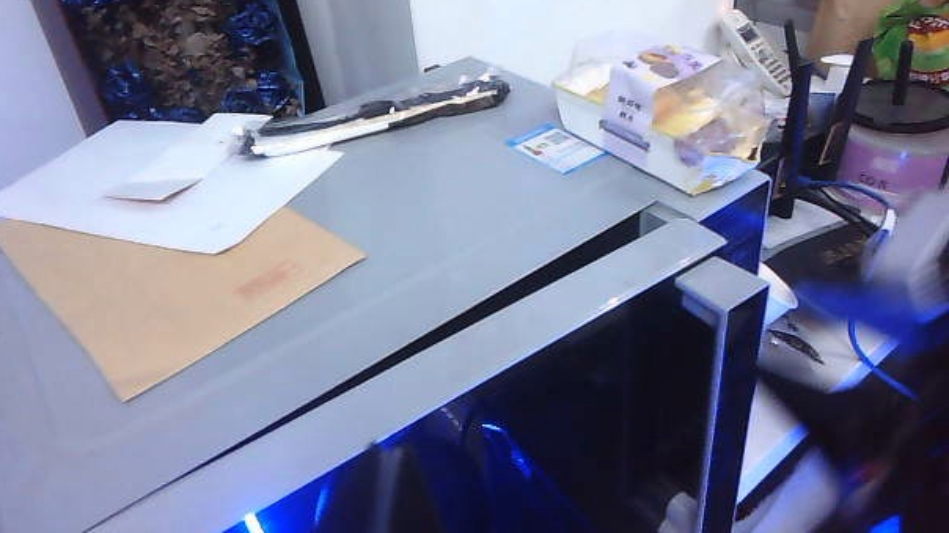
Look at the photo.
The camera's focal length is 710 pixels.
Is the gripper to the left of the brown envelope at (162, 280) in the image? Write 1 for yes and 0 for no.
0
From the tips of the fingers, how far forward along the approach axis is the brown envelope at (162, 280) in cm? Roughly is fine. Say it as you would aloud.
twenty-six centimetres
